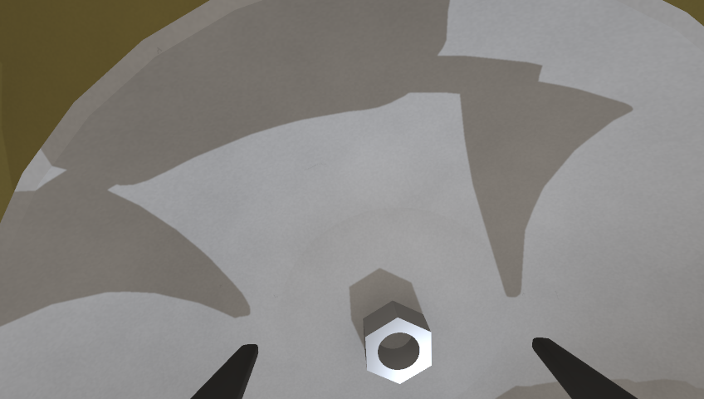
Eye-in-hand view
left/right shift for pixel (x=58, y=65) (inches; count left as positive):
3.7
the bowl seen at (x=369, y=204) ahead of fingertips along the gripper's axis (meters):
0.010
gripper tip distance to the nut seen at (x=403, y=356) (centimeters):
0.9
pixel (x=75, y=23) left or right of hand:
left
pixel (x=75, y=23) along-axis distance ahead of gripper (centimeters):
1.2
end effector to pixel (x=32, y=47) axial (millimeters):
12
